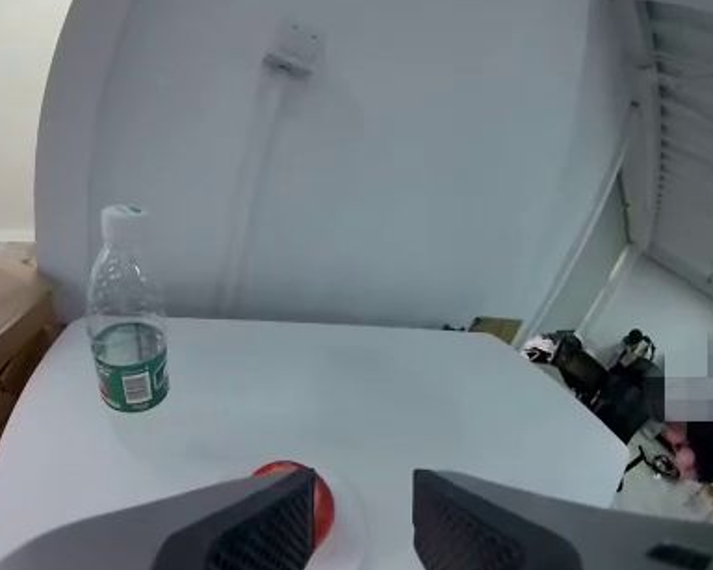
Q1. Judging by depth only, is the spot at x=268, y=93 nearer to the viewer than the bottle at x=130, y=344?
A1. nope

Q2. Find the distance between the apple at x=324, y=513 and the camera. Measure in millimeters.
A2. 164 mm

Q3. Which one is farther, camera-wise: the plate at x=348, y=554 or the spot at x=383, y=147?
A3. the spot at x=383, y=147

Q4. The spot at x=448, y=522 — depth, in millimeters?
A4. 60 mm

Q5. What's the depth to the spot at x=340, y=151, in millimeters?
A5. 555 mm

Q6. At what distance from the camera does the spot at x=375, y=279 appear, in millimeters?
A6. 752 mm

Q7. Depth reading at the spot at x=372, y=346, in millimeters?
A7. 555 mm

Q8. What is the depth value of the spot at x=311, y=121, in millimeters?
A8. 499 mm

